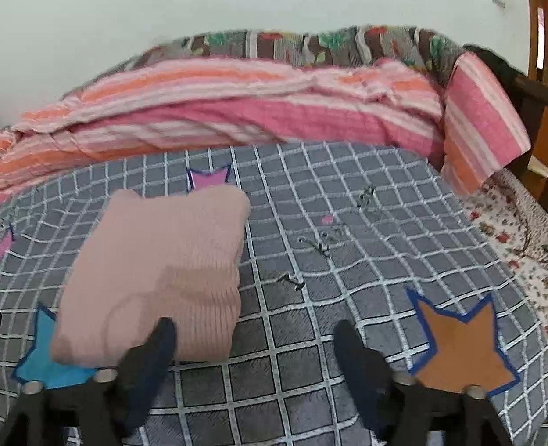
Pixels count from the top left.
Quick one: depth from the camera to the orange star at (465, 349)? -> approx. 7.7 inches
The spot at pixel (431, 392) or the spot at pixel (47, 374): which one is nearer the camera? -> the spot at pixel (431, 392)
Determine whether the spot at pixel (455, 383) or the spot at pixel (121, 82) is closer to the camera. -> the spot at pixel (455, 383)
